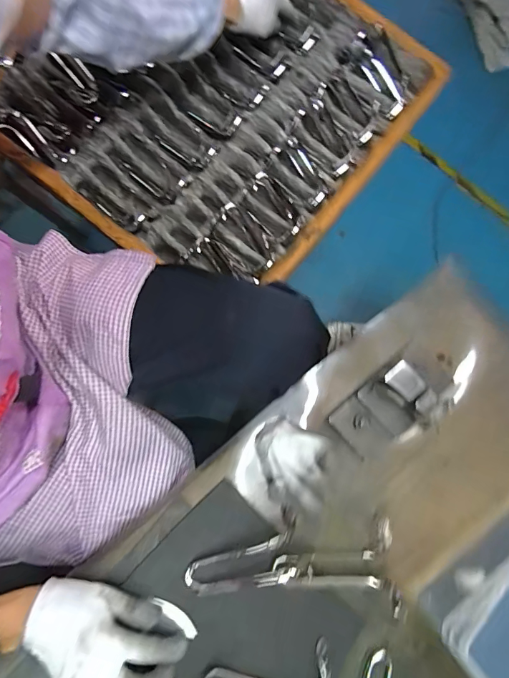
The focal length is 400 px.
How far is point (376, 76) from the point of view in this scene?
0.657m

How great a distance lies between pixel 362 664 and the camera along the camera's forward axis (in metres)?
0.423

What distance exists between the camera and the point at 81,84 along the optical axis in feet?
2.111

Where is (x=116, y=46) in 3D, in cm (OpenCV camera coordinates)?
(-15.0, -31.8, 42.9)

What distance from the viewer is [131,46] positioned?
1.438ft

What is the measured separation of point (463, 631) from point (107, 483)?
38.5 cm

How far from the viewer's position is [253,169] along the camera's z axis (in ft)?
2.018

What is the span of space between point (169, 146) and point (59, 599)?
60.6 cm

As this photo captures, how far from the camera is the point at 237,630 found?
16.66 inches

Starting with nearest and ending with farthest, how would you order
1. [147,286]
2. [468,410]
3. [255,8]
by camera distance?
1. [147,286]
2. [468,410]
3. [255,8]

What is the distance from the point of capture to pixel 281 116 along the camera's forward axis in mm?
622

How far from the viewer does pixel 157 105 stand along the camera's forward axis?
2.082 ft

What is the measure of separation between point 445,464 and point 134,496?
36.4cm

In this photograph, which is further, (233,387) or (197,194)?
(197,194)

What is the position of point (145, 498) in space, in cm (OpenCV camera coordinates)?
(-13.1, 19.1, 49.1)

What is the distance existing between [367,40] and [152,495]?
0.753 m

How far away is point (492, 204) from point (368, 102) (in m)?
0.979

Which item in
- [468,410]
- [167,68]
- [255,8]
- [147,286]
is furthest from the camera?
[167,68]

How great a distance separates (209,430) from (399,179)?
1.210m

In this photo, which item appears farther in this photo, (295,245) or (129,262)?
(295,245)

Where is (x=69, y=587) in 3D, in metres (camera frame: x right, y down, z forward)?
(-0.187, 0.250, 0.413)

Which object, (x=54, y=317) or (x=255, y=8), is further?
(x=255, y=8)

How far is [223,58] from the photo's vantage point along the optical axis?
653mm
